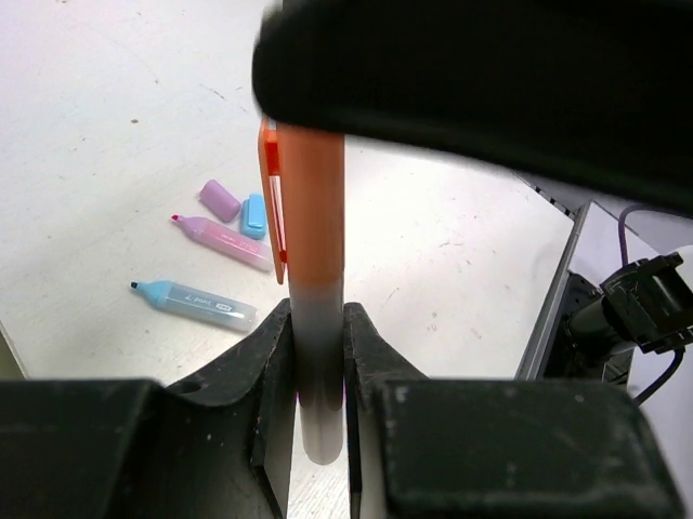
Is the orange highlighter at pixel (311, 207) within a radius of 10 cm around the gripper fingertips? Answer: yes
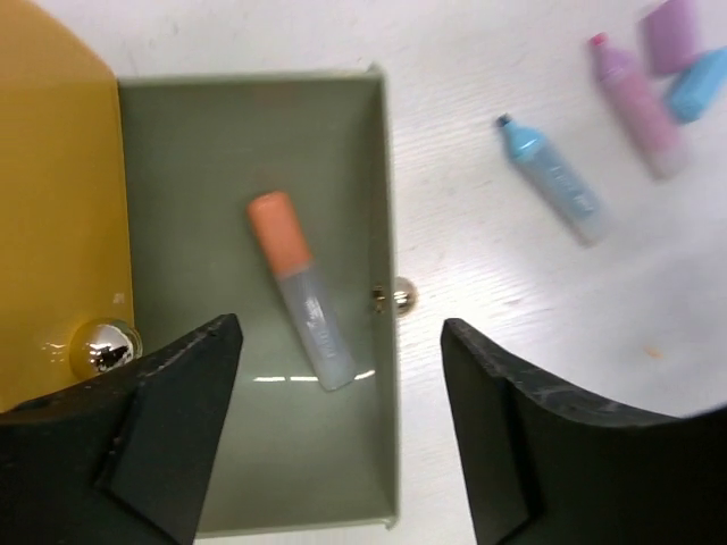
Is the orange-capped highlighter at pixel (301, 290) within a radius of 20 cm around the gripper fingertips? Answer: yes
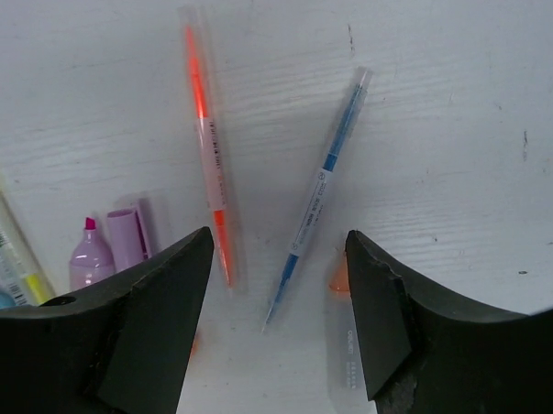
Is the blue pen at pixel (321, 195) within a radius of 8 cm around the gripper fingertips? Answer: yes
